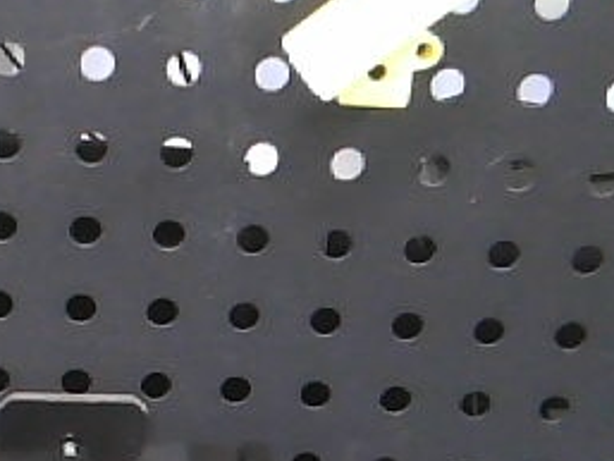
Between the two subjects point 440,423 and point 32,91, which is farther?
point 440,423

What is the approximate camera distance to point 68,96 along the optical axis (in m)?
0.205

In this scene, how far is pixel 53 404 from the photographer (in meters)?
0.223

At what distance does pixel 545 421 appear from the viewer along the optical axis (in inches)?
9.59

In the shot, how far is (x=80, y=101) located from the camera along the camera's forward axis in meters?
0.206

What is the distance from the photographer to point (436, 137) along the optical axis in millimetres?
220

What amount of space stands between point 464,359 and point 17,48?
0.341 ft

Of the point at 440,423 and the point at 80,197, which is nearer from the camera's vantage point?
the point at 80,197

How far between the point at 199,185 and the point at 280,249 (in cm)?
2.0

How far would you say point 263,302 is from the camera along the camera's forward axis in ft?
0.737

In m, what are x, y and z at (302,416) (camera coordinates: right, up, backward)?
(-0.001, -0.037, -0.234)

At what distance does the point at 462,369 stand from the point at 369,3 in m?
0.079

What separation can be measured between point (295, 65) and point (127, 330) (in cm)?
5.9

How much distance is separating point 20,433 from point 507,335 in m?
0.096

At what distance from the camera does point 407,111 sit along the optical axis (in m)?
0.217

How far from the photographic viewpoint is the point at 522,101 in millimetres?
220

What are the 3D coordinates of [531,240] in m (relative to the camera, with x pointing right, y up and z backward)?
(0.041, -0.002, -0.230)

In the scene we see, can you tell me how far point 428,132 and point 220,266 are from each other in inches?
1.76

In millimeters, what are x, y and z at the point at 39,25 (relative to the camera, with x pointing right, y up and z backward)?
(-46, 36, -200)

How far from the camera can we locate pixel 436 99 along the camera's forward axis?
0.217 metres
